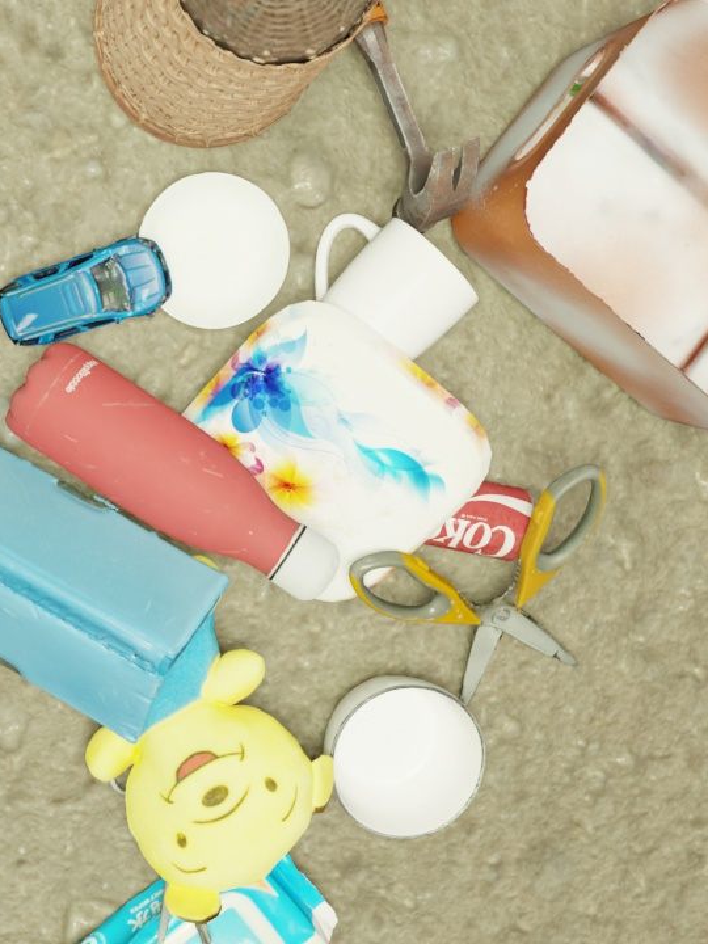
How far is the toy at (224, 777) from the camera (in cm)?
82.7
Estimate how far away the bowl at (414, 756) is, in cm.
87.7
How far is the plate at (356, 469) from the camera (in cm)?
82.0
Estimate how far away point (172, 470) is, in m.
0.758
